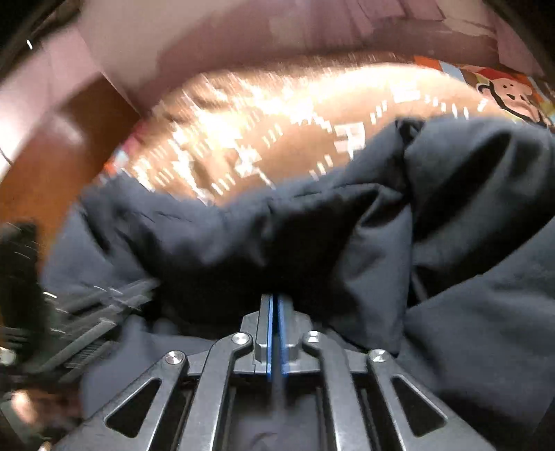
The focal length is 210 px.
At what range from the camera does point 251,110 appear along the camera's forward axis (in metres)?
0.257

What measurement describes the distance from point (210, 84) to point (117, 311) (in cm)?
57.5

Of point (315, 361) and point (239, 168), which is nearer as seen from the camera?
point (315, 361)

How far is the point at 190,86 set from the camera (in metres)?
0.462

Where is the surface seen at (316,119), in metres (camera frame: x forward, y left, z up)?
(0.171, -0.039, 0.112)

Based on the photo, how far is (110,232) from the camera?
173mm

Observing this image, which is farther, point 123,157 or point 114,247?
point 123,157

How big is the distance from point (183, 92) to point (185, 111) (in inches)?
4.39

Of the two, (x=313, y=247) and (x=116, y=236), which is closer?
(x=313, y=247)

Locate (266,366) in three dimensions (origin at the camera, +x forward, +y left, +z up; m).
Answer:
(0.065, 0.003, -0.044)

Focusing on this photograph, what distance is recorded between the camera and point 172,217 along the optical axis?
0.153m

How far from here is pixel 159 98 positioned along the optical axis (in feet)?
2.641

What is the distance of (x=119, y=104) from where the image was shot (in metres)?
0.711

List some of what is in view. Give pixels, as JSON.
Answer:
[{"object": "jacket", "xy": [347, 226]}, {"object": "wooden panel", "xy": [52, 155]}, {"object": "cartoon-monkey sheet", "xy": [506, 89]}]

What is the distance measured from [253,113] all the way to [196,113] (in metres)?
0.256

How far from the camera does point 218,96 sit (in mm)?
414

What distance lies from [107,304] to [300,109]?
0.830ft

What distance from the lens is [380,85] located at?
0.471 ft
